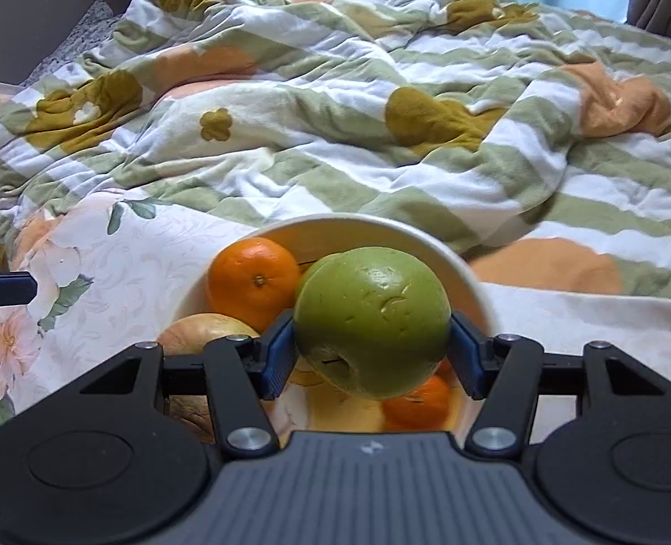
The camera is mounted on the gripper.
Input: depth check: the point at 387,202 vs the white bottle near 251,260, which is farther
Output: This image doesn't seem to have a white bottle in it.
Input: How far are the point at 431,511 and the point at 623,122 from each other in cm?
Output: around 72.0 cm
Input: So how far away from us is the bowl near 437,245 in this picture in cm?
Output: around 23.7 cm
